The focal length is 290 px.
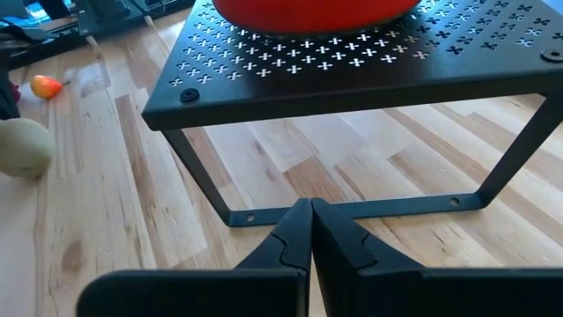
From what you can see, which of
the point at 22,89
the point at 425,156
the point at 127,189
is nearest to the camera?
the point at 425,156

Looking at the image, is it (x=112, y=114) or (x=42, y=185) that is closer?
(x=42, y=185)

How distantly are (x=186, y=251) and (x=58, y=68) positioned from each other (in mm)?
450

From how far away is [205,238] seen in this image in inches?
9.51

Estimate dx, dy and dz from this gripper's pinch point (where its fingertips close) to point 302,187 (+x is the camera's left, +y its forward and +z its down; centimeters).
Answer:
(-0.3, 15.3, 0.8)

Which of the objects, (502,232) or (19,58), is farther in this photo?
(19,58)

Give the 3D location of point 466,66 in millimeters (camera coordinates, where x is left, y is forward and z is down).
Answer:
(-83, 131, -42)

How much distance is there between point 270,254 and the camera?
0.207 ft

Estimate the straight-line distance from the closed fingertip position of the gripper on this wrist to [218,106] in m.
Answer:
0.07

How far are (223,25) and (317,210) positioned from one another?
0.15m

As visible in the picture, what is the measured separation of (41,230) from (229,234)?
0.613 ft

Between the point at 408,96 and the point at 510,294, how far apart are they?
0.11 metres

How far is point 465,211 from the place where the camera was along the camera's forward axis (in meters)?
0.23

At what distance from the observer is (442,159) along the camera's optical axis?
0.26m

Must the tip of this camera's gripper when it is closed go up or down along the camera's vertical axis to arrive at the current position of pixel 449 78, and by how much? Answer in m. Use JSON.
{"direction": "up", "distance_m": 0.054}

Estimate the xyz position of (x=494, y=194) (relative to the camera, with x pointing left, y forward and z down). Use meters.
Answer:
(-0.155, 0.211, 0.027)

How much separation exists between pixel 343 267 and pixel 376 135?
24.4cm

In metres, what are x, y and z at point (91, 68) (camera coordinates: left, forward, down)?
(0.321, 0.462, -0.146)

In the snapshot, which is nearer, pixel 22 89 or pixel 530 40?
pixel 530 40

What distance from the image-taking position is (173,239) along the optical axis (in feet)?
0.80

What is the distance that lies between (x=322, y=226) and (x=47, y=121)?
0.46 metres

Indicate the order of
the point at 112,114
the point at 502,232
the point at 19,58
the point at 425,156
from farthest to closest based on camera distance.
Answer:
the point at 19,58 → the point at 112,114 → the point at 425,156 → the point at 502,232

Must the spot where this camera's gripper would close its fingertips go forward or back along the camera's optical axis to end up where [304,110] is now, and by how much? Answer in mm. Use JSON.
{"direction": "forward", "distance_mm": 29}

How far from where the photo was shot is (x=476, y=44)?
0.459 feet

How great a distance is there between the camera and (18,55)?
485 mm

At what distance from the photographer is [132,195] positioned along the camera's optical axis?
0.28 m

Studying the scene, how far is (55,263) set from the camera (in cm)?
24.4
